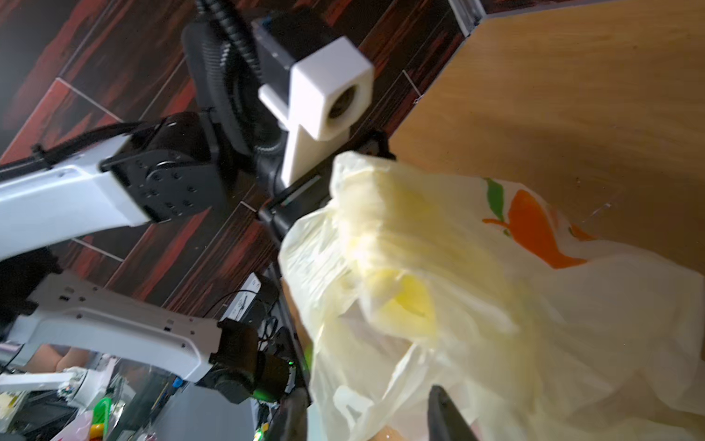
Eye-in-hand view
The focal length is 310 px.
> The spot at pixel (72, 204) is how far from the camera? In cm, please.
25
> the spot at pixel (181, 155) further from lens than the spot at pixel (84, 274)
No
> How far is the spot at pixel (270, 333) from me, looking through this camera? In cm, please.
61
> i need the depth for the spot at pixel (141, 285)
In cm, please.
69
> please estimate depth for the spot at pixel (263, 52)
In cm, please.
14
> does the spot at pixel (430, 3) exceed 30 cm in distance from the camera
Yes
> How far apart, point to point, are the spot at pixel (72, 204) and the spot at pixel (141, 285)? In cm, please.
52
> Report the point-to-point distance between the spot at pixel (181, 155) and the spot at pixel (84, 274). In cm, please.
60
